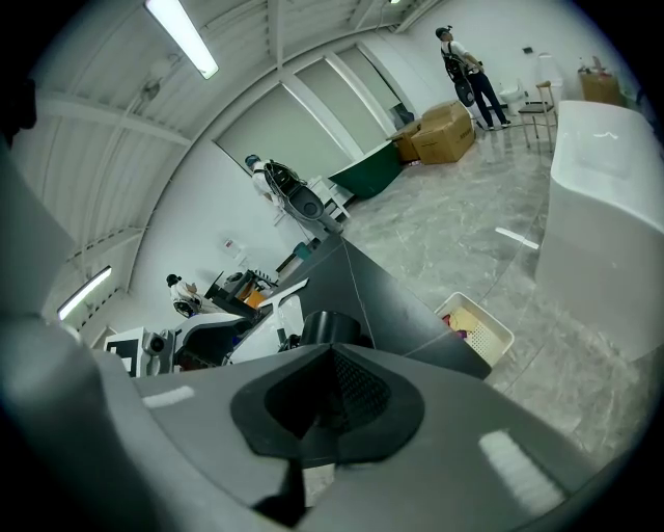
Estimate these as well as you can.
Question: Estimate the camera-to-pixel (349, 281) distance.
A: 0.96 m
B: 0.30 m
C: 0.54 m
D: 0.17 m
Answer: B

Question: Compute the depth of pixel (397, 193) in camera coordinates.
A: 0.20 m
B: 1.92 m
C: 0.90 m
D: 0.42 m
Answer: B

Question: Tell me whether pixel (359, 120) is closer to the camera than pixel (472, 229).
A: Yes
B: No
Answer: B

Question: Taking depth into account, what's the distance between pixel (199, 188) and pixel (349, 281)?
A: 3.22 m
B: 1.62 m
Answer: A

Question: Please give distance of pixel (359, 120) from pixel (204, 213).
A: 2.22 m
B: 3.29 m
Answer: B

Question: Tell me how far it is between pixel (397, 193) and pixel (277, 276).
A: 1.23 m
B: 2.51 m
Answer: B

